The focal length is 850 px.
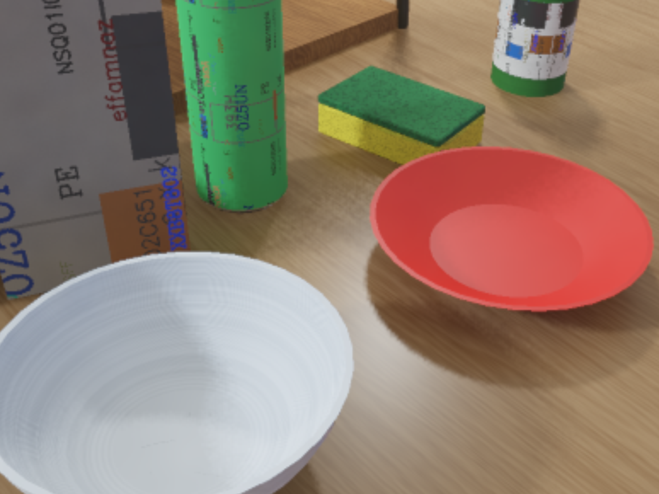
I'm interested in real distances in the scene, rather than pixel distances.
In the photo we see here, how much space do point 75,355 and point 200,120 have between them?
152 millimetres

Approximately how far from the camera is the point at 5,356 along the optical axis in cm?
34.5

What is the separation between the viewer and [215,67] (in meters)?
0.442

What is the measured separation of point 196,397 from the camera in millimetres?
380

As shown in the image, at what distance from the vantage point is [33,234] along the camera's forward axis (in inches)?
16.61

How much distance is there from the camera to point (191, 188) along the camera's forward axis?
521mm

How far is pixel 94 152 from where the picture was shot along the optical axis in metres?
0.408

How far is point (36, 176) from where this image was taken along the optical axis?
0.406m

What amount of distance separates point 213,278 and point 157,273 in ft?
0.080

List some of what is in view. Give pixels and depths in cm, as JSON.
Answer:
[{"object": "plate", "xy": [511, 229], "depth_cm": 48.2}, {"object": "bowl", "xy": [162, 390], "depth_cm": 38.3}, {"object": "can", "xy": [234, 79], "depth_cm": 44.6}, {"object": "bottle", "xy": [538, 11], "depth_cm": 58.6}]

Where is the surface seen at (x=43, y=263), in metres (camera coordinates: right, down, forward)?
(-0.138, 0.008, 0.433)

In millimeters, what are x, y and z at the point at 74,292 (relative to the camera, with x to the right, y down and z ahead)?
(-106, 19, 373)

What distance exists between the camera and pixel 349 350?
1.109 ft
